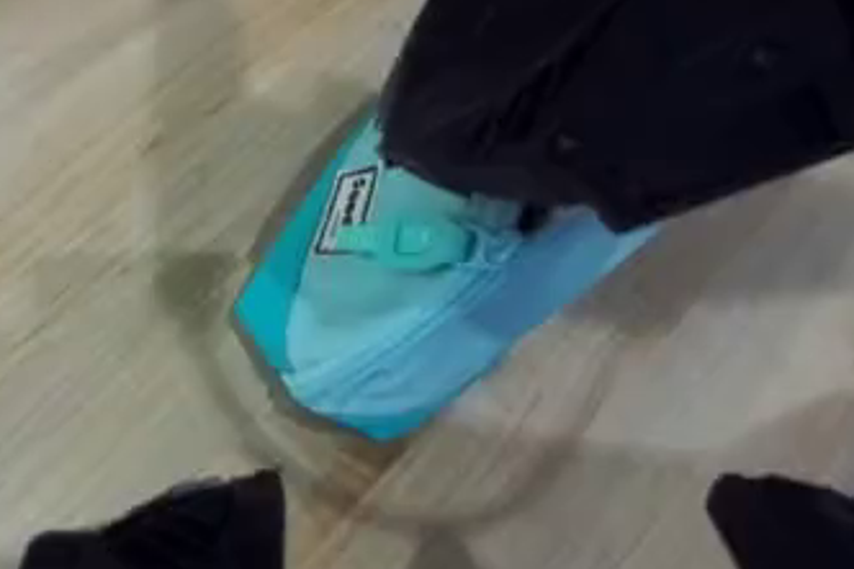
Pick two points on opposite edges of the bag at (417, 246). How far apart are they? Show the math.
Physical size: about 9.3 cm
Opposite edges: (337, 147), (503, 353)
Apparent size = sqrt((503 - 337)^2 + (353 - 147)^2) = 265 px
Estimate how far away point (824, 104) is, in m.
0.162
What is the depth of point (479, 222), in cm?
26.2
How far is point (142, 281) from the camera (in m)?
0.330
